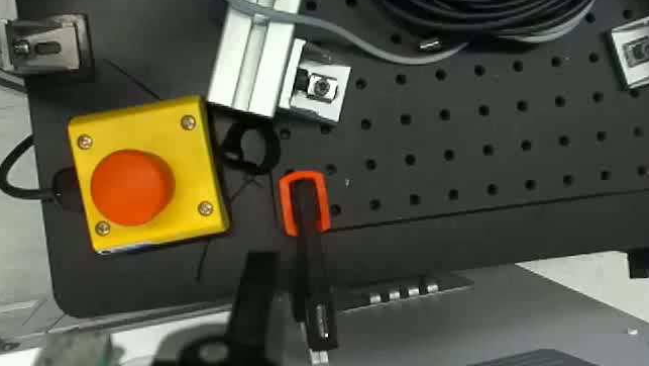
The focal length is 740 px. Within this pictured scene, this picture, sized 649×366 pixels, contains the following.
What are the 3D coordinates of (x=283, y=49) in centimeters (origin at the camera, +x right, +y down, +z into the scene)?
(-2.4, -7.9, 43.9)

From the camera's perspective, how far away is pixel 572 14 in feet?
1.50

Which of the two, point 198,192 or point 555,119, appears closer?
point 198,192

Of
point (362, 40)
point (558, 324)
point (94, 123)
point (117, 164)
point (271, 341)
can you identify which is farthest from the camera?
point (558, 324)

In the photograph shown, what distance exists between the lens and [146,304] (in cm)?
47.3

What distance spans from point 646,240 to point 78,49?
1.266 ft

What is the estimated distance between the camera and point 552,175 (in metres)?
0.47

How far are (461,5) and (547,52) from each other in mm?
69

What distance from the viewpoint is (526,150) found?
0.47 m

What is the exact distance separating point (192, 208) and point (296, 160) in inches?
3.22

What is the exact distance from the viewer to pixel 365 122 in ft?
1.55

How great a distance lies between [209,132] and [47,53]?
116 mm

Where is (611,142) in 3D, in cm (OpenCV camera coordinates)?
(18.7, -2.7, 47.6)

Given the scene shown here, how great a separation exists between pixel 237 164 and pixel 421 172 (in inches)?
4.59

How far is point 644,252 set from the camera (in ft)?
1.76

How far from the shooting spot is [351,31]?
1.525 feet

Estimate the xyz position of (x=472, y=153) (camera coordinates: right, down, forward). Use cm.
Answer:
(9.5, -1.9, 47.1)

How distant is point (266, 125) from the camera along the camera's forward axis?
46.6 cm

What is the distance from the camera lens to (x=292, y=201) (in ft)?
1.49

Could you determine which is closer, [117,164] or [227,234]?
[117,164]

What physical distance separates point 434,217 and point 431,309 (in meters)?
0.16

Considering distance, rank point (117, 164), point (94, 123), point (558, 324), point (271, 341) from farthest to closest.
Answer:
1. point (558, 324)
2. point (94, 123)
3. point (117, 164)
4. point (271, 341)

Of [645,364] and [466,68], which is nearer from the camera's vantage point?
[645,364]
